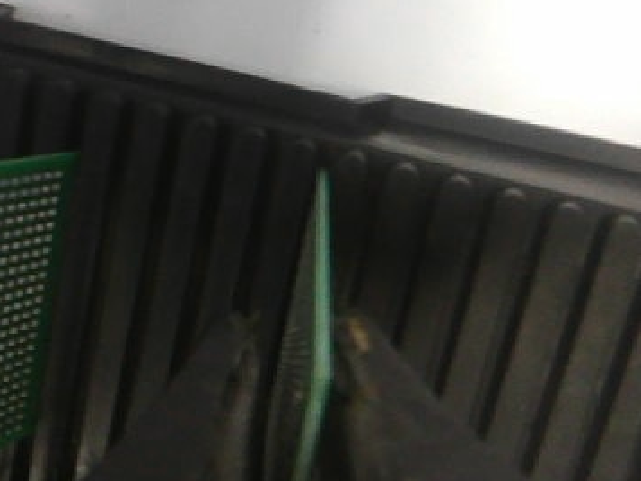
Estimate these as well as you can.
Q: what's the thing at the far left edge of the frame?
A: green perforated circuit board
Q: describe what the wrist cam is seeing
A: Gripper jaws are around a thin green board seen nearly edge-on, in front of a black ribbed rack, with another green board with rows of dots at the left.
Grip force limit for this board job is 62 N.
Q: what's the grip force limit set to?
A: 62 N
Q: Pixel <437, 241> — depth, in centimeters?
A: 15.5 centimeters
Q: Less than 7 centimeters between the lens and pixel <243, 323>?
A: no
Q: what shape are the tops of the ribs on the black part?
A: rounded
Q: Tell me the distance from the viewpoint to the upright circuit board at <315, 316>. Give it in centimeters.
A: 11.2 centimeters
